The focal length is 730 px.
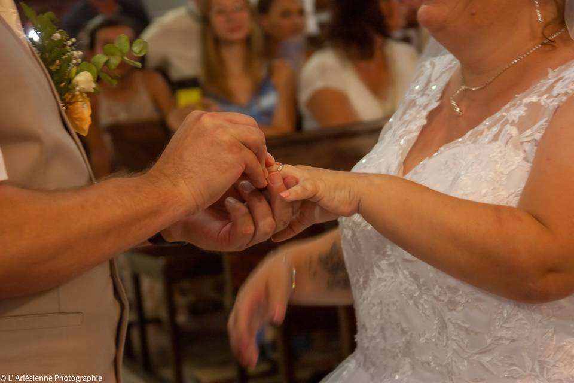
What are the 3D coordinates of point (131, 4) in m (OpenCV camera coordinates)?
(-1.15, -1.38, 5.43)

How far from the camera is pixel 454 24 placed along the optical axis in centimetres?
173

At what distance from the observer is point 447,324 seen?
1666mm

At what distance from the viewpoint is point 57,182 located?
1.41 meters

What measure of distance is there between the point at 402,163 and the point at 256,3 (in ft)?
10.4

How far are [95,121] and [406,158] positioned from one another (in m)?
3.25

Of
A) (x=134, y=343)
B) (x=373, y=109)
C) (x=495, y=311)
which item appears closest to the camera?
(x=495, y=311)

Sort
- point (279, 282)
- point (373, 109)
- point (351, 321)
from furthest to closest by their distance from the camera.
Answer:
point (373, 109) > point (351, 321) > point (279, 282)

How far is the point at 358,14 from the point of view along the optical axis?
420 cm

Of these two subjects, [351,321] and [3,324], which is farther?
[351,321]

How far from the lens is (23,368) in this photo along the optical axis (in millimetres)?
1321

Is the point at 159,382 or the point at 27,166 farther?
the point at 159,382

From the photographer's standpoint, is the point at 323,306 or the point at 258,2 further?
the point at 258,2

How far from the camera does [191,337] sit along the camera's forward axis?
5.14 meters

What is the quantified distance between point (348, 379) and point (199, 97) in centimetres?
304

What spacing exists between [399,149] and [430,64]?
42cm

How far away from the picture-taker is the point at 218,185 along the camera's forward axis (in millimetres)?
1495

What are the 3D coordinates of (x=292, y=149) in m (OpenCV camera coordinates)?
(0.02, -0.19, 3.39)

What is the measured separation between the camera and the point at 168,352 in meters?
4.94

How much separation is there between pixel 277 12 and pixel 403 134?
3.09m

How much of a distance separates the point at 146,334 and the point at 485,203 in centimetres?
341

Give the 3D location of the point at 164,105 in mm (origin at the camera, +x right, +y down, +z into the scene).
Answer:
(-816, -574, 4875)

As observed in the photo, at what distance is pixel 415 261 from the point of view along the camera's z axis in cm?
172
